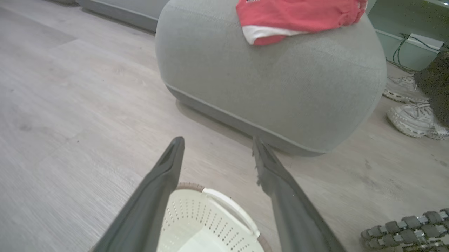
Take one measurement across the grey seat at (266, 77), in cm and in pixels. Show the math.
Physical span ≈ 56.7 cm
Endpoints: (158, 66), (383, 90)
Apparent span = sqrt((383 - 158)^2 + (90 - 66)^2) = 226 px
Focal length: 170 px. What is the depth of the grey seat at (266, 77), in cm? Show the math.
Distance = focal length * physical span / apparent span = 170 * 56.7 / 226 = 42.7 cm
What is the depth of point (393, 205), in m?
0.499
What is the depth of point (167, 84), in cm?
56.5
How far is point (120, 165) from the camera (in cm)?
48.7
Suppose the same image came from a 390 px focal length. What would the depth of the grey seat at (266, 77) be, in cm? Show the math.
Distance = focal length * physical span / apparent span = 390 * 56.7 / 226 = 97.8 cm
